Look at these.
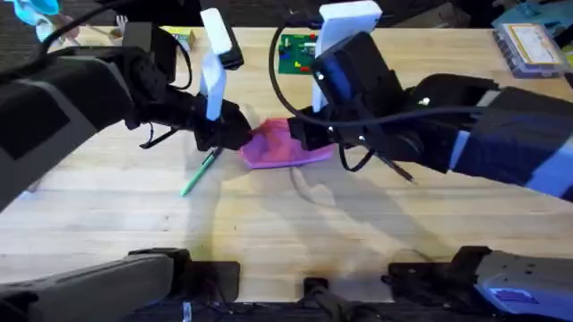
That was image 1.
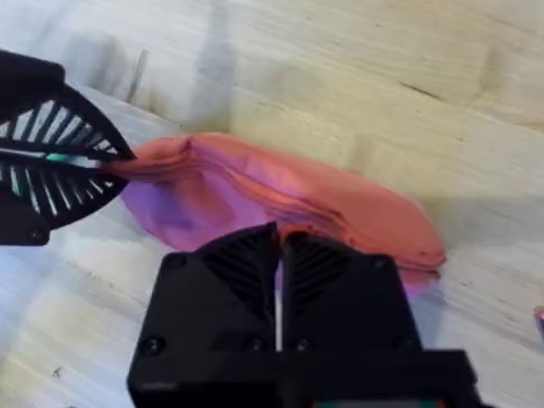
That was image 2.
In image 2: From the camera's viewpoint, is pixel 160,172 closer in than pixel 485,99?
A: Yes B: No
A

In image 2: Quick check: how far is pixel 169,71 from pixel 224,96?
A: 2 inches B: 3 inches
A

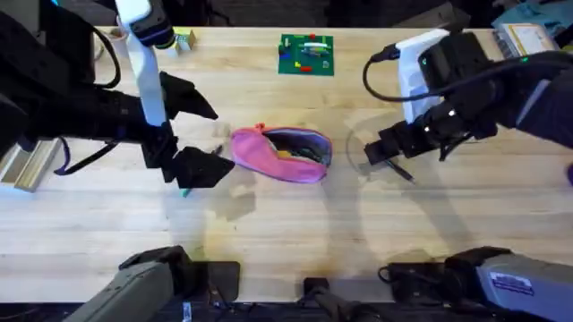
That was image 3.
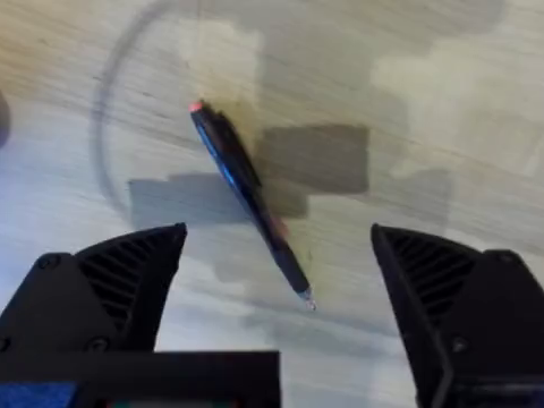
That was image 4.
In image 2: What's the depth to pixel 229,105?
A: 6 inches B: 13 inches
B

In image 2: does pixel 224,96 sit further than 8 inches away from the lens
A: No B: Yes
B

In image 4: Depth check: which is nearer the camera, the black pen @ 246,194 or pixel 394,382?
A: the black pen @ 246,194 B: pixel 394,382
A

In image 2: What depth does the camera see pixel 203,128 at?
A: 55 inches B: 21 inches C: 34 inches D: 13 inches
D

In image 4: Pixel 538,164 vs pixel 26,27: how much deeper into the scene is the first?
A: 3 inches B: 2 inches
B

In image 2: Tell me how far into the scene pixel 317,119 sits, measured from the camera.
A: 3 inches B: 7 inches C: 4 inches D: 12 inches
D

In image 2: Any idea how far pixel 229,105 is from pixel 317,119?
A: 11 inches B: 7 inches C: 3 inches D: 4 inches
C

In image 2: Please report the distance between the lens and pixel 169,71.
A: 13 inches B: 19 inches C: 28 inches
A

